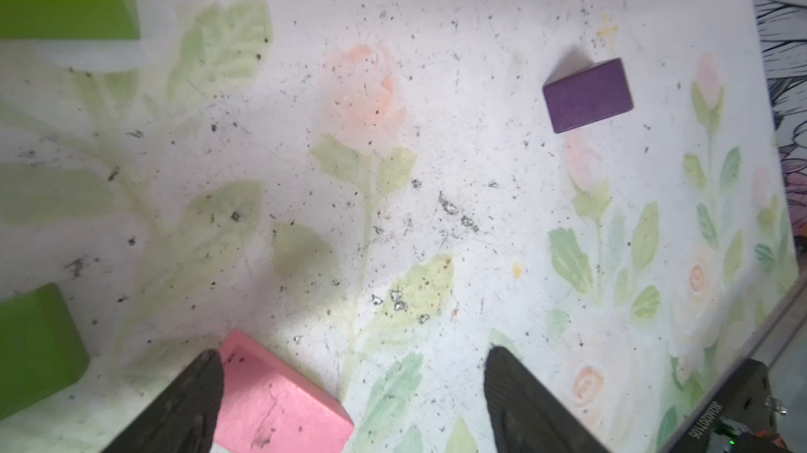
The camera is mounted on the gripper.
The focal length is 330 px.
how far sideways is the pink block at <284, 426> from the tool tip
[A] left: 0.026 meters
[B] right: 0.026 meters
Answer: A
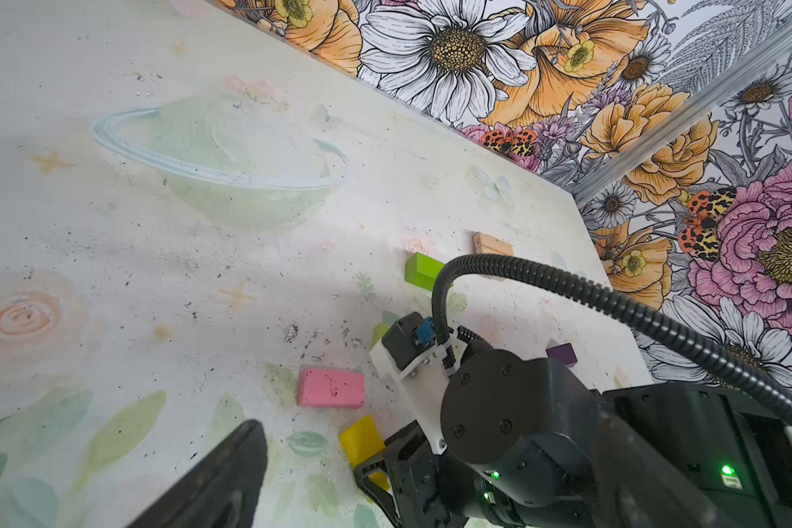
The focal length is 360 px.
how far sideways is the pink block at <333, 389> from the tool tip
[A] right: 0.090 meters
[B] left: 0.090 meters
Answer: B
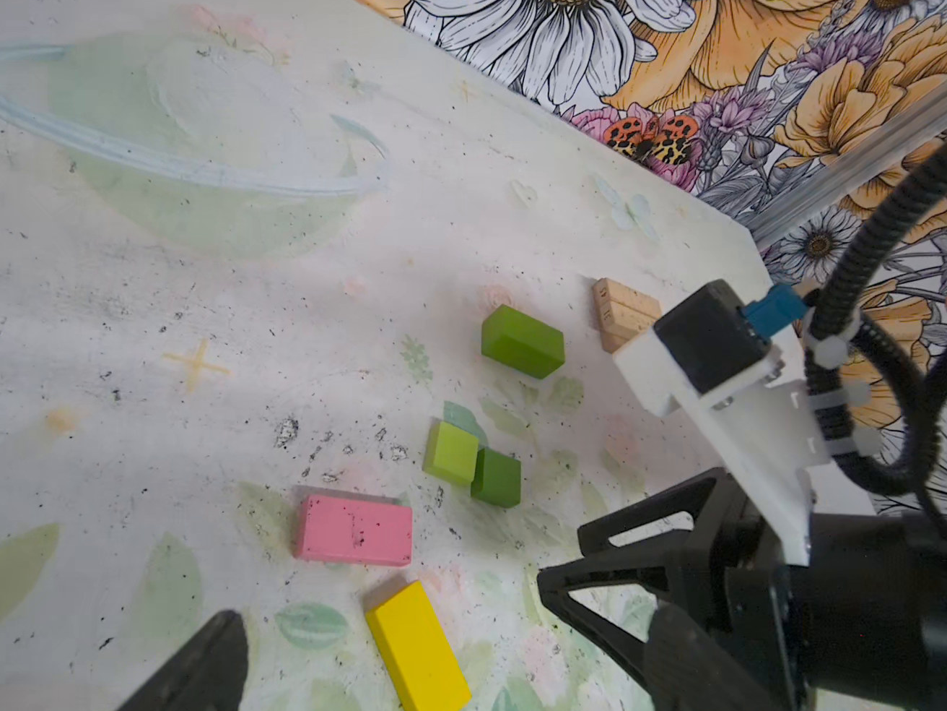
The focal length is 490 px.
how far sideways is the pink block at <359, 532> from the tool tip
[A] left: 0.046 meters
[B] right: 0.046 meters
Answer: A
